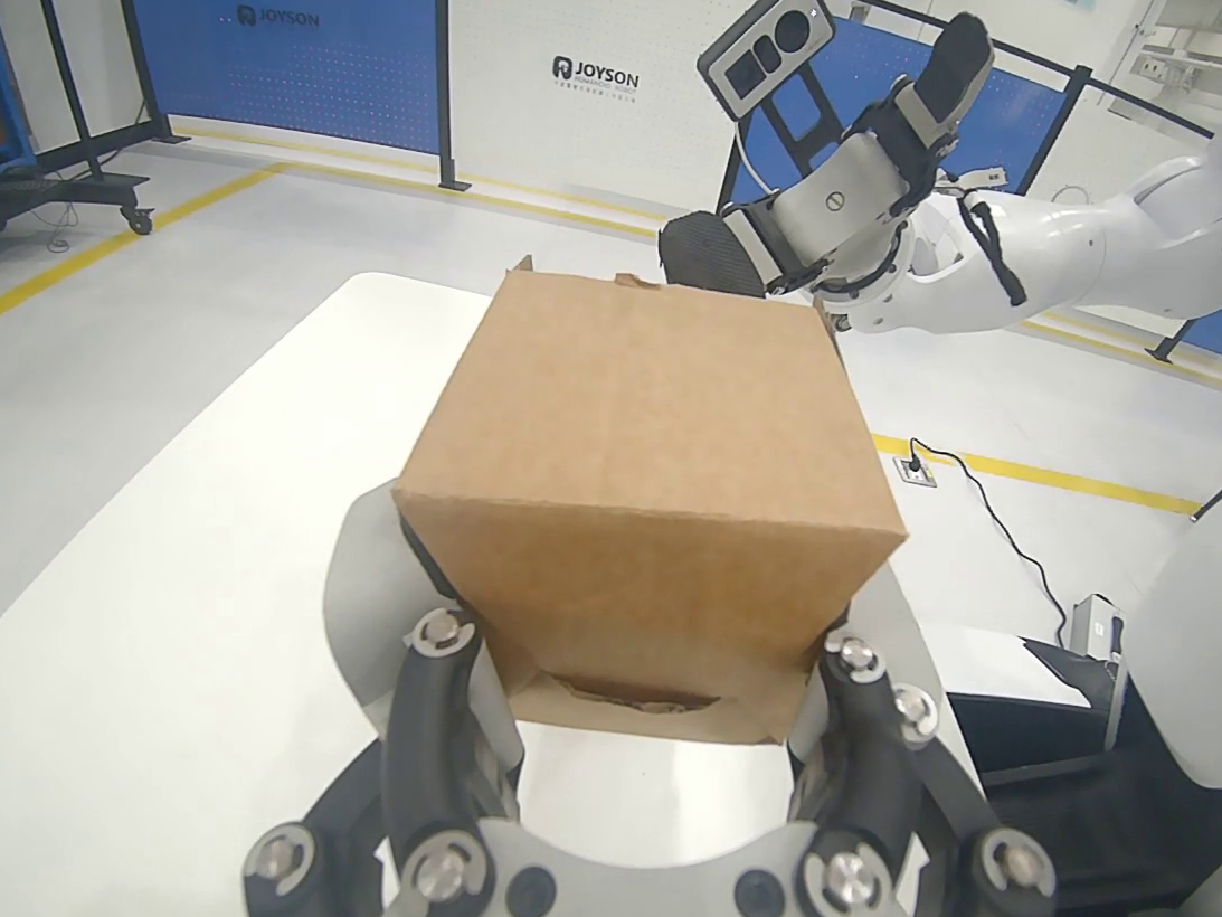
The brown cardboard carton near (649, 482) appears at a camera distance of 8.3 centimetres.
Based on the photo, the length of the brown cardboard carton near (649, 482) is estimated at 10.8 centimetres.
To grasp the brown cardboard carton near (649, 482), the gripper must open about 7.6 centimetres.
